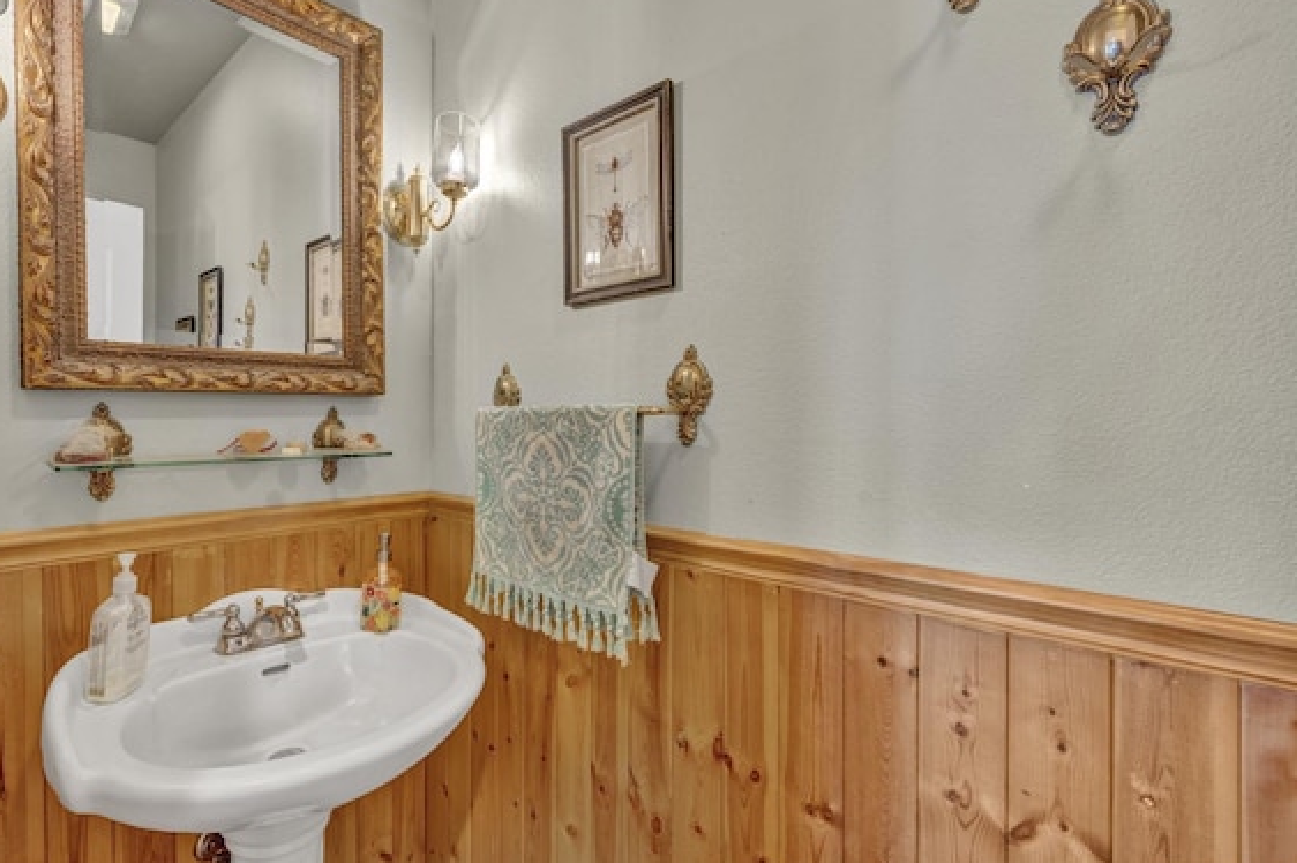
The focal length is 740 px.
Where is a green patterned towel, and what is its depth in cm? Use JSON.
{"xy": [564, 524], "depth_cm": 103.7}
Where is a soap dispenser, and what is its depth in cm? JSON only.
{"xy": [118, 638], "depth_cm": 94.1}
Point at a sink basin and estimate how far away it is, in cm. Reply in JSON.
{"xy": [264, 718], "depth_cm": 107.3}
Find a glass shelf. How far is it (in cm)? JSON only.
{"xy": [185, 462], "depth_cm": 106.7}
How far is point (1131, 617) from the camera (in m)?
0.680
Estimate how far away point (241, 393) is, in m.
1.158
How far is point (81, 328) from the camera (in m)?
1.011
